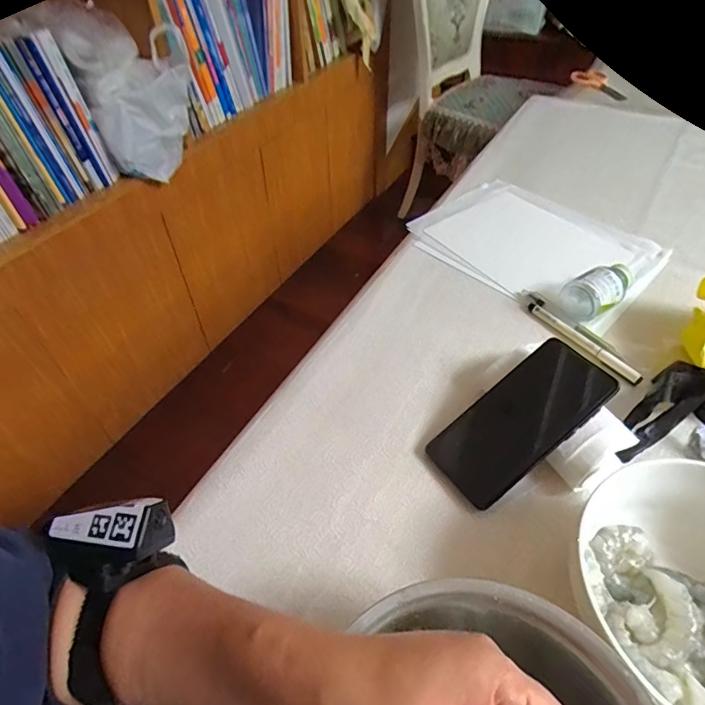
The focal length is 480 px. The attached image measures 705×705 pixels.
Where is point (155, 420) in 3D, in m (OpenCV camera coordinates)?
(-0.586, 0.202, 1.421)

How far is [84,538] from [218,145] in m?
1.296

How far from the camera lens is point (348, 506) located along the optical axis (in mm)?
416

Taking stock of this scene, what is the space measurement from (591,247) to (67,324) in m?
1.075

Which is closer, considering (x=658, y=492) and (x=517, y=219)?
(x=658, y=492)

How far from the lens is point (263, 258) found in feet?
5.851

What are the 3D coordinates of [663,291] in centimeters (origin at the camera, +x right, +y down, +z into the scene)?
(39.1, -7.6, 60.0)

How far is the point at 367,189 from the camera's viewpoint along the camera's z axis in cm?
236.6

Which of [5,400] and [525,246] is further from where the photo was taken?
[5,400]

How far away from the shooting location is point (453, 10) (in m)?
1.675

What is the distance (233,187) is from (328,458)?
1.291 metres

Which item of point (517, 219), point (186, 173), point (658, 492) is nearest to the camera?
point (658, 492)

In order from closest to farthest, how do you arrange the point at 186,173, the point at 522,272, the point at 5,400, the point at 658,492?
1. the point at 658,492
2. the point at 522,272
3. the point at 5,400
4. the point at 186,173

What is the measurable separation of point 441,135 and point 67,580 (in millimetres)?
1839

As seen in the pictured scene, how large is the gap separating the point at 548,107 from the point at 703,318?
0.663m

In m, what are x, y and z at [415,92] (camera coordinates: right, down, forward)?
(0.267, -1.109, 2.036)

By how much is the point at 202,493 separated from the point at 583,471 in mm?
330

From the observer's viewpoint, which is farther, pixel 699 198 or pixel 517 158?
pixel 517 158

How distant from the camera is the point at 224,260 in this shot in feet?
5.089

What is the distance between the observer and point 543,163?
0.843 meters

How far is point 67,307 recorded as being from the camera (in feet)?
3.489

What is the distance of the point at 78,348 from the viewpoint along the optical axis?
1.154 metres

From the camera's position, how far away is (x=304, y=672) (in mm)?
210
